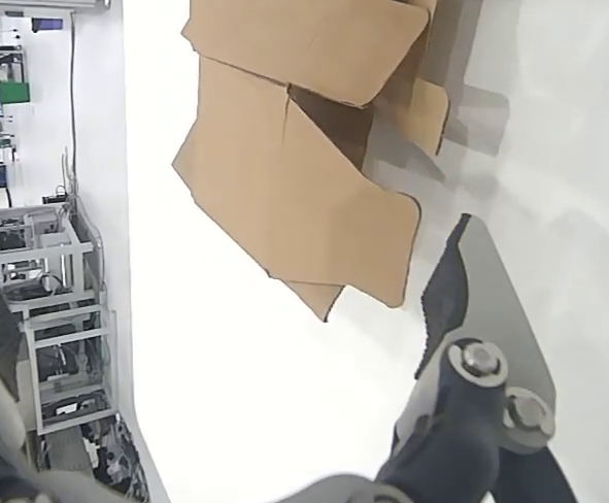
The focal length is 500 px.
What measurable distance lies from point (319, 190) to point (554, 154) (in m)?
0.070

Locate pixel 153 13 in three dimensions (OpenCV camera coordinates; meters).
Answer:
(-0.128, -0.205, 0.392)

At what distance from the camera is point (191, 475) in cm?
48.7

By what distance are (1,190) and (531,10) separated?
25.875 ft

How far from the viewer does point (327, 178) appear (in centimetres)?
17.1

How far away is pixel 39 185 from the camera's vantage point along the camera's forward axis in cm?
555.6

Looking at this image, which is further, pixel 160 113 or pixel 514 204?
pixel 160 113

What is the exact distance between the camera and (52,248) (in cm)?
348.7

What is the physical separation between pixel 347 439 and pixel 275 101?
0.566ft

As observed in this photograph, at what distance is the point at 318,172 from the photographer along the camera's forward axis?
173 mm

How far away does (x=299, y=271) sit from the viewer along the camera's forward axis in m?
0.192

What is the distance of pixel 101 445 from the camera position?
168.72 inches

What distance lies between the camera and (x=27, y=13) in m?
2.644

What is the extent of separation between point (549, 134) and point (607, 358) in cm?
6.4

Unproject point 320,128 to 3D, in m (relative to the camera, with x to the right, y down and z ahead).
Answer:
(0.006, -0.042, 0.170)

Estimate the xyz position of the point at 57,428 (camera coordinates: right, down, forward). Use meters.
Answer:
(-1.941, 1.425, 3.749)

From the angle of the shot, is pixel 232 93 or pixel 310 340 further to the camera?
pixel 310 340

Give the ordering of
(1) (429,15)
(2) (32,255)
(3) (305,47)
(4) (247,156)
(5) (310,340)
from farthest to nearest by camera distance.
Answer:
(2) (32,255)
(5) (310,340)
(4) (247,156)
(3) (305,47)
(1) (429,15)

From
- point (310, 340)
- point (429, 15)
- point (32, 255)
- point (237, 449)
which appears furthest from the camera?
point (32, 255)

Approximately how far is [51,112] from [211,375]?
5089mm

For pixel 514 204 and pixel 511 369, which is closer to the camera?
pixel 511 369

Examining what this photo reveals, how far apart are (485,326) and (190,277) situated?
337mm

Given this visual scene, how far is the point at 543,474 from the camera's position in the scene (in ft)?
0.294
